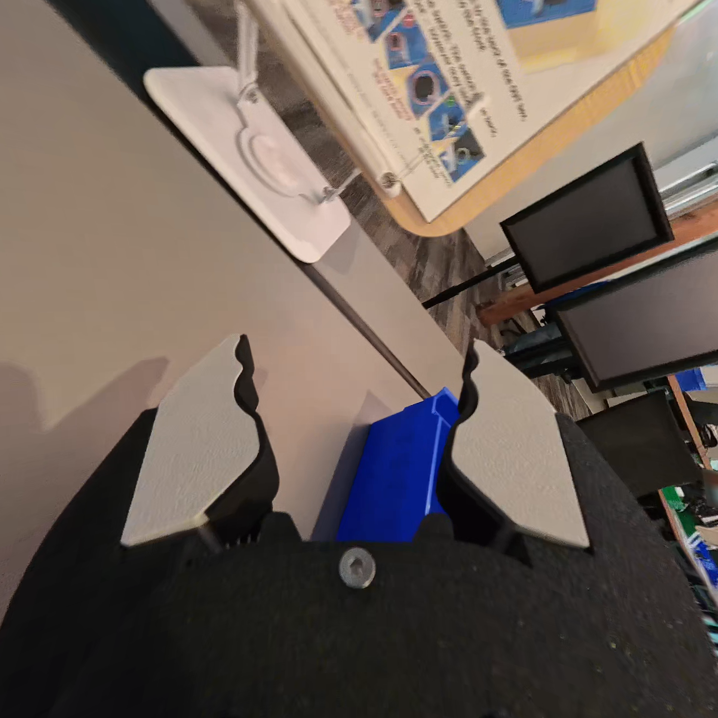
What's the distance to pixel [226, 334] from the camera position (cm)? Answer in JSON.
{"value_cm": 25.6}
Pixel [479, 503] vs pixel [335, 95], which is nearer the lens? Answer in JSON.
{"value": "pixel [479, 503]"}
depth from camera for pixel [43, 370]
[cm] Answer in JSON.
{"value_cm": 16.9}
